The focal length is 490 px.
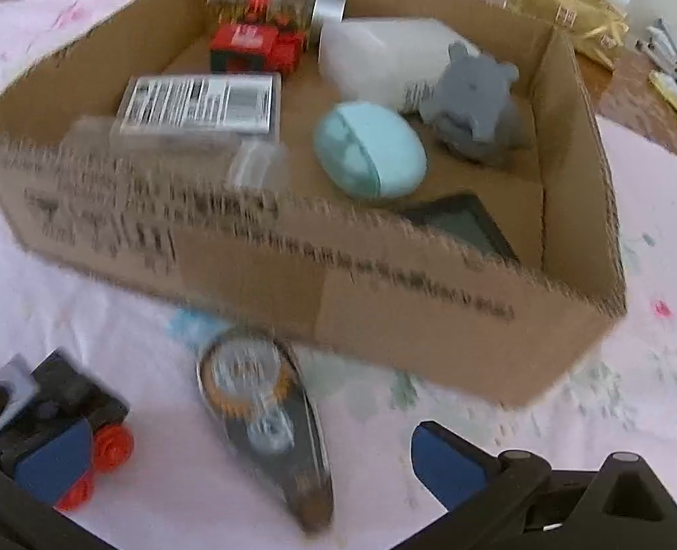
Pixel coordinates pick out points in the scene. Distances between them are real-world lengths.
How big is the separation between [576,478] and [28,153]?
187 millimetres

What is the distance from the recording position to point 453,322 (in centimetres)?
16.0

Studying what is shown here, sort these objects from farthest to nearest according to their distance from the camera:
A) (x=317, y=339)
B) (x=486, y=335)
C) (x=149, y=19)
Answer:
(x=149, y=19) → (x=317, y=339) → (x=486, y=335)

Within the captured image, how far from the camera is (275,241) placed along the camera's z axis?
15.3cm

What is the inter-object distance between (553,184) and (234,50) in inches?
7.52

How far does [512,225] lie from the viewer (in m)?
0.238

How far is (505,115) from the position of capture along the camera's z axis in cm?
21.6

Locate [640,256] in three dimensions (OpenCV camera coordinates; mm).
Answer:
(192, -14, 271)

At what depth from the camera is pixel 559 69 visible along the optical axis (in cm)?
27.1

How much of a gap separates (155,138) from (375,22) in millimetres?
167

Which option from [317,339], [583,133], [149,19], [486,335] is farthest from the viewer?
[149,19]

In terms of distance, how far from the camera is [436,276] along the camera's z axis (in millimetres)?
146

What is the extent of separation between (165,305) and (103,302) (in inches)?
1.14

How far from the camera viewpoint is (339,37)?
0.267 m

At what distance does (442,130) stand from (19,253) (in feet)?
0.735

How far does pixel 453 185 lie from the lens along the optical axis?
0.820ft

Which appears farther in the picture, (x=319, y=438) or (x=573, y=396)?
(x=573, y=396)

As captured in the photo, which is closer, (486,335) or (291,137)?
(486,335)

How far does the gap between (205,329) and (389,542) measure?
0.113 metres

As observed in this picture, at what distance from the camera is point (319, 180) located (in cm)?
23.9

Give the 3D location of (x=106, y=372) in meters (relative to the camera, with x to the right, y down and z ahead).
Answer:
(-0.094, 0.039, 0.183)

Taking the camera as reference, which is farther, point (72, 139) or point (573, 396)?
point (573, 396)

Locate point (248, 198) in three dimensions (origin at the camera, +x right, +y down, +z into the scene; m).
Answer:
(-0.026, -0.022, 0.143)
